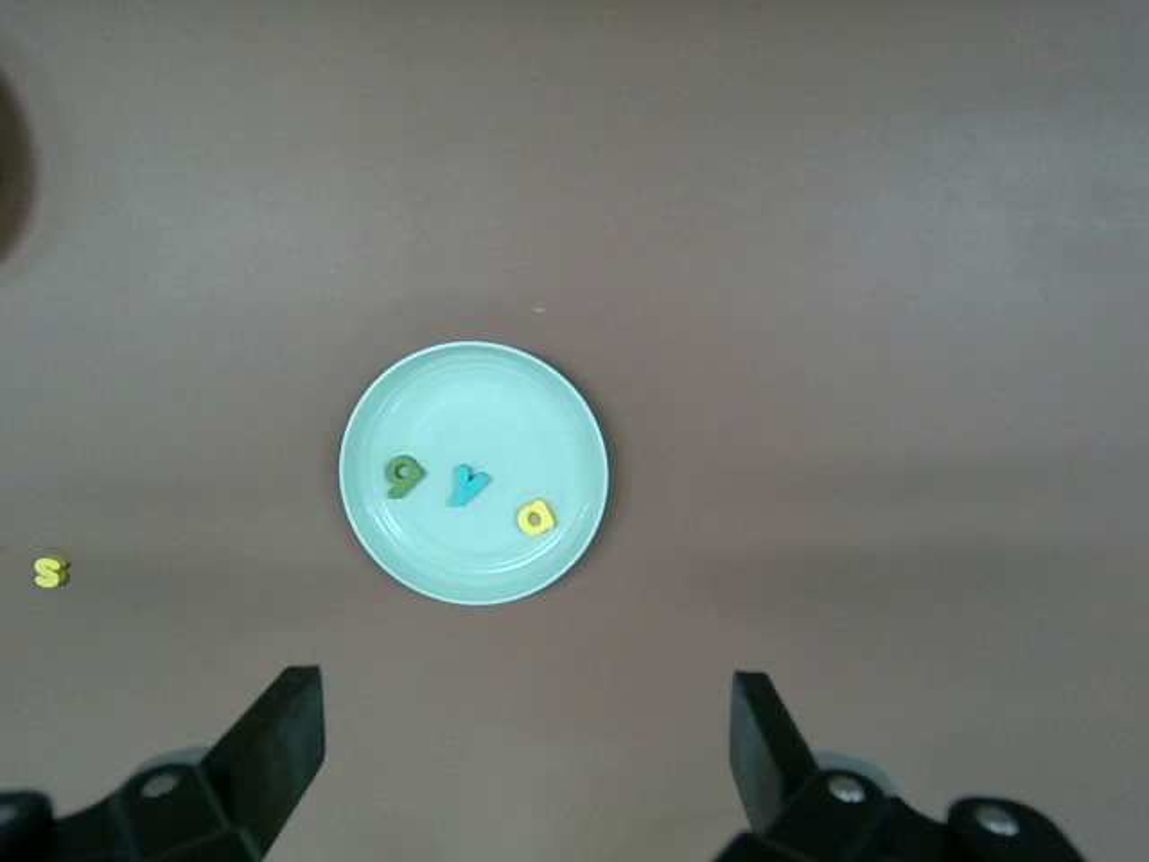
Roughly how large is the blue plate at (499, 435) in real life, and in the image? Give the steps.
True size: about 19.8 cm
Edge pixels: (340, 473), (607, 473)
Size in the image = 607 - 340 = 267 px
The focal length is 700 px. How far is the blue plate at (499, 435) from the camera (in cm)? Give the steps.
Distance from the camera = focal length * true size / size in the image = 700 * 19.8 / 267 = 51.9 cm
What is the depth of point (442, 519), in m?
0.54
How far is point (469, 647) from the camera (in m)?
0.56
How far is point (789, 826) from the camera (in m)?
0.10
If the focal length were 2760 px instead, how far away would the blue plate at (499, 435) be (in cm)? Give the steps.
Distance from the camera = focal length * true size / size in the image = 2760 * 19.8 / 267 = 204.7 cm
